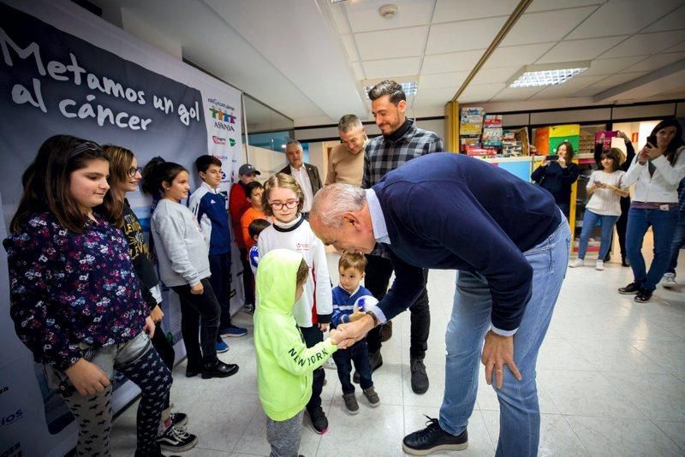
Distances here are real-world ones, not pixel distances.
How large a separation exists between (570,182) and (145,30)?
17.1 feet

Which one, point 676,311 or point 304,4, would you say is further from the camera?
point 676,311

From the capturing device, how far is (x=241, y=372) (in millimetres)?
2139

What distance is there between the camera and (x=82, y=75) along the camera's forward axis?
1650mm

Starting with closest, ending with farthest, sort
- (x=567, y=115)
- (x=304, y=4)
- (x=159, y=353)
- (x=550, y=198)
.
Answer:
(x=550, y=198), (x=159, y=353), (x=304, y=4), (x=567, y=115)

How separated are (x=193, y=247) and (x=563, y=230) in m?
2.07

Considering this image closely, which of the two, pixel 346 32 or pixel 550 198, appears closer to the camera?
pixel 550 198

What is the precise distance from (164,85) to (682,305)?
4.97m

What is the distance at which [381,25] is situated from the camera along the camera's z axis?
2.86m

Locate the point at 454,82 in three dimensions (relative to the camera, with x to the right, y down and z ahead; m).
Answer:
(1.83, -2.39, 4.79)

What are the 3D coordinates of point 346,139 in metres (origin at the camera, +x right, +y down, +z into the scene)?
(0.03, -0.67, 2.18)

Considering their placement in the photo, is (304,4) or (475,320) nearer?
(475,320)

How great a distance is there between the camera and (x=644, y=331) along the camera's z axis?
2.41 metres

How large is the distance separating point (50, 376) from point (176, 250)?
90 centimetres

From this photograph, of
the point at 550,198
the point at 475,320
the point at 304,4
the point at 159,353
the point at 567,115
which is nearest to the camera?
the point at 550,198

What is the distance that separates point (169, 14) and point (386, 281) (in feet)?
8.39

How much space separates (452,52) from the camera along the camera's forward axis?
359 cm

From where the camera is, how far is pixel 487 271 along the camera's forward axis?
80cm

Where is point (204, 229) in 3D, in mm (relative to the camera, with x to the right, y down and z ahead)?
(-1137, 11, 2404)

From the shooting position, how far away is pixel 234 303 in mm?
3160

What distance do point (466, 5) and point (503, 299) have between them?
2.84m

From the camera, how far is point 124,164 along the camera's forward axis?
1.58 meters

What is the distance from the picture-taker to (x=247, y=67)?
3.36m
